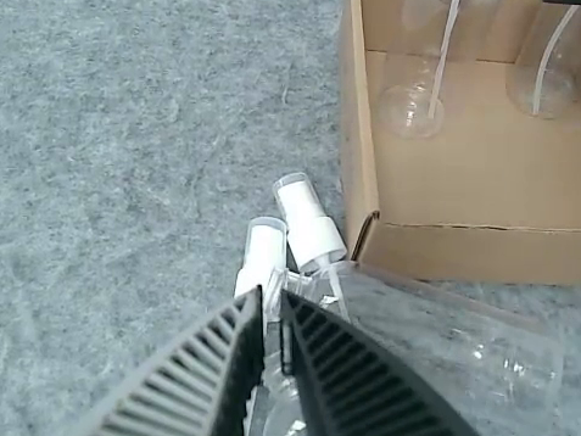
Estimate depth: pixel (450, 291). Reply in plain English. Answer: Looks like 27 centimetres.
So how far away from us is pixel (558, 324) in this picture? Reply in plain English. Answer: Roughly 26 centimetres from the viewpoint.
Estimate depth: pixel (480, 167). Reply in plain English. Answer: Close to 33 centimetres.
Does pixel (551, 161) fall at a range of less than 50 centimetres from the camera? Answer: yes
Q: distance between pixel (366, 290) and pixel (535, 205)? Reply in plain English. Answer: It comes to 12 centimetres.
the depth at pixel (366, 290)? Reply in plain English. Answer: 26 centimetres.
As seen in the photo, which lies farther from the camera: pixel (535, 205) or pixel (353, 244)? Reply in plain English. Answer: It would be pixel (535, 205).
